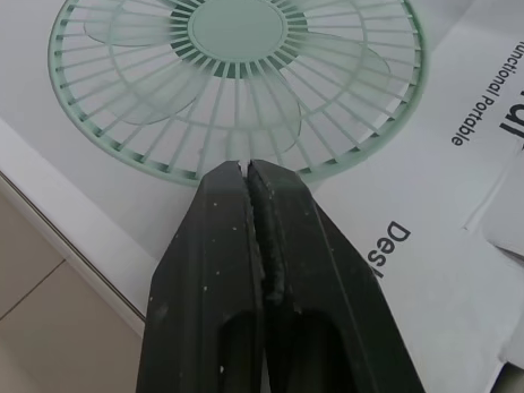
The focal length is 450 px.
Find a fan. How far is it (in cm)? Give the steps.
Position in the image: (216, 45)
Endpoints: (50, 61), (421, 47)
Size in the image = √((421 − 50)² + (61 − 47)²) = 371 px
Actual size ≈ 10.8 cm
Depth = focal length × actual size ÷ size in the image = 450 × 10.8 ÷ 371 = 13.1 cm
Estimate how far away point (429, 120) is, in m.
0.11
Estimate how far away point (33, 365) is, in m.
0.16
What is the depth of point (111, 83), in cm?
12.5
